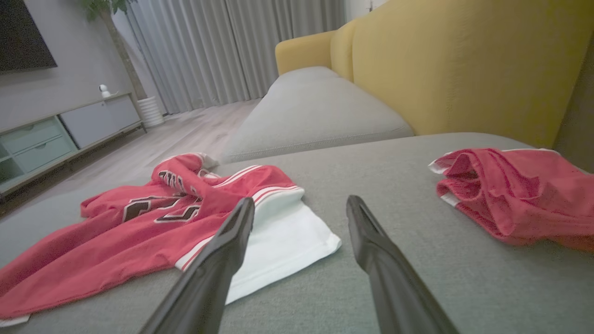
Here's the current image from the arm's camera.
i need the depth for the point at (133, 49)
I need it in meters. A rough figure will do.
Seen from the camera, the point at (133, 49) lies at a depth of 3.0 meters.

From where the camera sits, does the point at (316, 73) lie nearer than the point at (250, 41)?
yes

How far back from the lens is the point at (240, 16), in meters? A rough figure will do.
From where the picture was taken, the point at (240, 16) is about 3.0 meters away.

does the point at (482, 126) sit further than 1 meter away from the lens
no

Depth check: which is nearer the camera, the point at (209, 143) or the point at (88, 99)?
Measured from the camera, the closer of the point at (209, 143) and the point at (88, 99) is the point at (209, 143).

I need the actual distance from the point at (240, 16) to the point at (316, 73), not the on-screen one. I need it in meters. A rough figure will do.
The distance separating the point at (240, 16) and the point at (316, 73) is roughly 2.1 meters.

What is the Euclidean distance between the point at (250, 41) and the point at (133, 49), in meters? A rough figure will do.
The real-world distance between the point at (250, 41) and the point at (133, 49) is approximately 1.6 meters.

